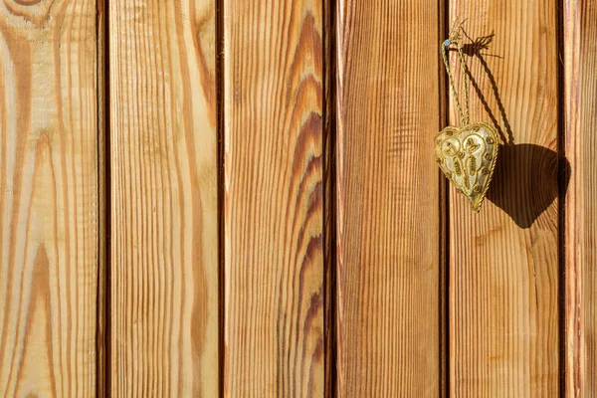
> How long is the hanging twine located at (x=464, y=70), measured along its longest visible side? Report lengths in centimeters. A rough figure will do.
9cm
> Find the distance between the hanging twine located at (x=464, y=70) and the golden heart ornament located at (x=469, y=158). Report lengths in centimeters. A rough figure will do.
9cm
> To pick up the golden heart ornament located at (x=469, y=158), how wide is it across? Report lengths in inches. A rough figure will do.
2in
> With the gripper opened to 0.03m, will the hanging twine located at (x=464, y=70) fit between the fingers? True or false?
True
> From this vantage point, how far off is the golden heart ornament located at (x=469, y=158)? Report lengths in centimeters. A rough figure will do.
73cm
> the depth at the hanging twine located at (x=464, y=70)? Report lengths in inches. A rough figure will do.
30in
